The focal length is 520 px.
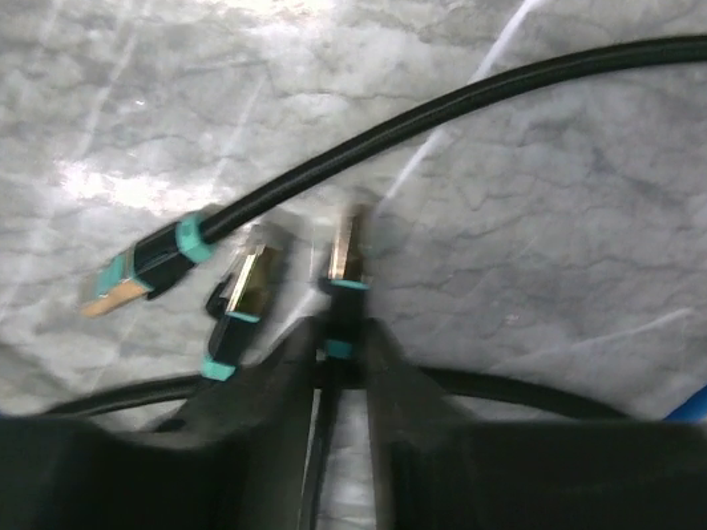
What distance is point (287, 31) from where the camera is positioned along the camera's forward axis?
0.125 metres

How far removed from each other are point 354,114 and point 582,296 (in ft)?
0.257

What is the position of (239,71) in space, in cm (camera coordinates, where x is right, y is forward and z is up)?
(-2.8, 13.0, 4.8)

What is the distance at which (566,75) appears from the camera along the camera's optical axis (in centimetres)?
11.9

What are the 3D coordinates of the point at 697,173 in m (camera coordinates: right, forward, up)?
(0.085, 0.127, 0.023)

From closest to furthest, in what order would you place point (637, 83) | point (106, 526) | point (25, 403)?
point (106, 526)
point (637, 83)
point (25, 403)

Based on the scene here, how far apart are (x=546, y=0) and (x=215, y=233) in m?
0.096

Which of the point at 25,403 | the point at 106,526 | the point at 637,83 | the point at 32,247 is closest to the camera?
the point at 106,526

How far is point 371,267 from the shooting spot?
0.144m

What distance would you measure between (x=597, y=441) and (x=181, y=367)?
148 mm

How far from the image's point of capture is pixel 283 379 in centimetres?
10.0

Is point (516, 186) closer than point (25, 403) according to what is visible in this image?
Yes

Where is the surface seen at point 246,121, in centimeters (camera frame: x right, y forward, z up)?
(-2.7, 13.4, 3.7)

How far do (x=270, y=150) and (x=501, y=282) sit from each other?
0.071 metres

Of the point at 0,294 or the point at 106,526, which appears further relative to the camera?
the point at 0,294

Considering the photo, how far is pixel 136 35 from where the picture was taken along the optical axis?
0.129m

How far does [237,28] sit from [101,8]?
34 millimetres

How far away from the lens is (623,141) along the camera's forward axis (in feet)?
0.415

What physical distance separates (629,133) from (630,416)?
0.082m

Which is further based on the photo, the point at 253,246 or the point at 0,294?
the point at 0,294

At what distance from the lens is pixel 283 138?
0.441 ft

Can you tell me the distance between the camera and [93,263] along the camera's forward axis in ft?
0.500

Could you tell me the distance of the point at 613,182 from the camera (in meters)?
0.130
